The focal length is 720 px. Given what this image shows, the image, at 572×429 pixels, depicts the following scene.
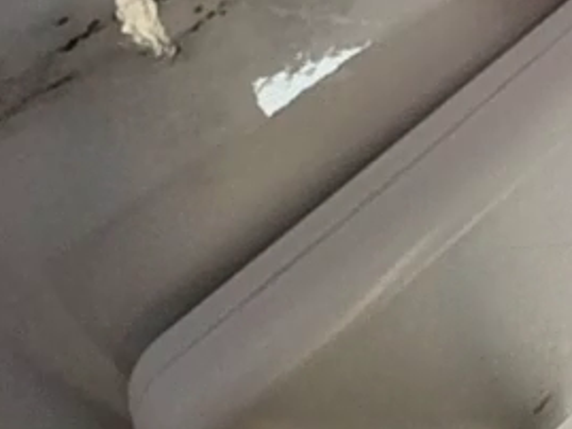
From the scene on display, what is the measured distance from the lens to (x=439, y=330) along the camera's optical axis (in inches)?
3.07

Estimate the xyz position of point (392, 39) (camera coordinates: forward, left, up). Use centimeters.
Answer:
(8.2, -1.2, 2.1)

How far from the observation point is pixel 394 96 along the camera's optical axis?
86 millimetres

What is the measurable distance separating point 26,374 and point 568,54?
76 millimetres

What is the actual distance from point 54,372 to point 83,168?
0.090 feet

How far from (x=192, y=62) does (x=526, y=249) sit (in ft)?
0.139

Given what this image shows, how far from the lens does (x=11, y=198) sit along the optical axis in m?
0.074

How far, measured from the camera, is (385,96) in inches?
3.36

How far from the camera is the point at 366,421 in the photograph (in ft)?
0.262

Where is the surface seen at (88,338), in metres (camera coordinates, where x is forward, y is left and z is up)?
(0.086, 0.024, -0.015)

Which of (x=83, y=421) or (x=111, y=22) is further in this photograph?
(x=83, y=421)

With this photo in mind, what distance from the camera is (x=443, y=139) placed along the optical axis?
78 mm

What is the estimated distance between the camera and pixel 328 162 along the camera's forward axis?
87 millimetres

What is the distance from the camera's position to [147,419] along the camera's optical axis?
7.6cm

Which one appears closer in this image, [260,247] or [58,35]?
[58,35]

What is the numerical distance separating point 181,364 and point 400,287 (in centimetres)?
2.5

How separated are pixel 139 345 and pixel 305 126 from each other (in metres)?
0.034

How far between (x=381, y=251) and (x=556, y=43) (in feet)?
0.108

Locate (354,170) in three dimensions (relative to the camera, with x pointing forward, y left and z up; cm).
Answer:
(8.9, -0.8, 0.5)

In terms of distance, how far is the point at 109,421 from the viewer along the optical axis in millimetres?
93
